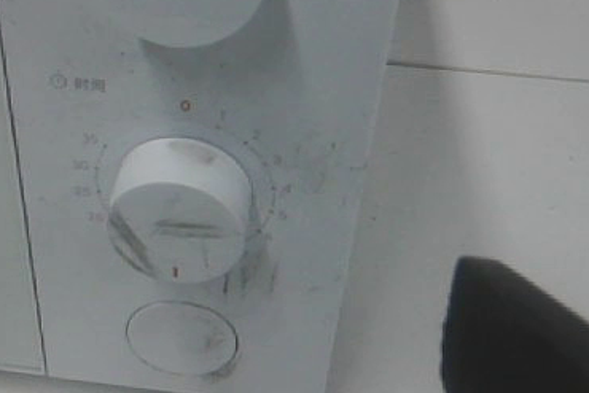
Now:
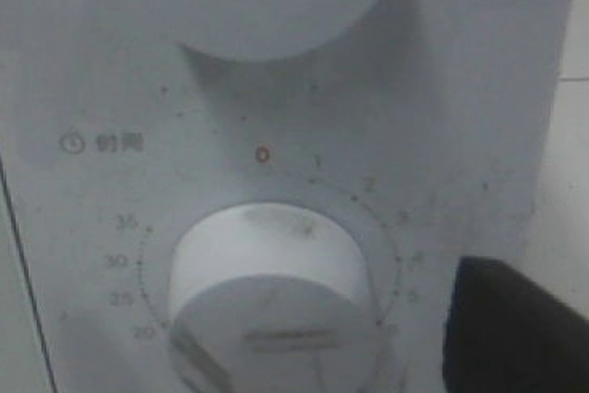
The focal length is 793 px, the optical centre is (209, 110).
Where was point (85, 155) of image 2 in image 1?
[66, 90]
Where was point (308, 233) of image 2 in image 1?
[209, 161]
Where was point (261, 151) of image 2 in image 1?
[185, 103]
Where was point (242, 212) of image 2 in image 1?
[168, 142]
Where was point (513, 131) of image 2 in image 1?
[351, 111]
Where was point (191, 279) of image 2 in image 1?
[126, 181]
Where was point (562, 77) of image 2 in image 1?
[507, 69]
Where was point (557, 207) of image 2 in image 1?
[468, 178]
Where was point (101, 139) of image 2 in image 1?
[77, 80]
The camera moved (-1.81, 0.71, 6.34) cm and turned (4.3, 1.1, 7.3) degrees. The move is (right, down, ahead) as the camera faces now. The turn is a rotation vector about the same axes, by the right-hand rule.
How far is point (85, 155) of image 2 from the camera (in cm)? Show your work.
Match in image 1: (66, 90)
Lens distortion: small
Corrected for the turn = (66, 90) rotated by (-4.3, -1.1, -7.3) degrees = (52, 169)
Shift in x = 52 − 85 = -33 px
Pixels from centre = 52 − 209 = -157 px
Depth = (focal length × move right − pixels from centre × move ahead) ÷ shift = (793 × (-1.81) − (-157) × 6.34) ÷ (-33) = (-1435.33 − (-995.38)) ÷ (-33) = -439.95 ÷ (-33) = 13.3 cm
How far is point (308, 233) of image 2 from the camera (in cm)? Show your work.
Match in image 1: (209, 161)
Lens distortion: small
Corrected for the turn = (209, 161) rotated by (-4.3, -1.1, -7.3) degrees = (204, 222)
Shift in x = 204 − 308 = -104 px
Pixels from centre = 204 − 209 = -5 px
Depth = (focal length × move right − pixels from centre × move ahead) ÷ shift = (793 × (-1.81) − (-5) × 6.34) ÷ (-104) = (-1435.33 − (-31.7)) ÷ (-104) = -1403.63 ÷ (-104) = 13.5 cm
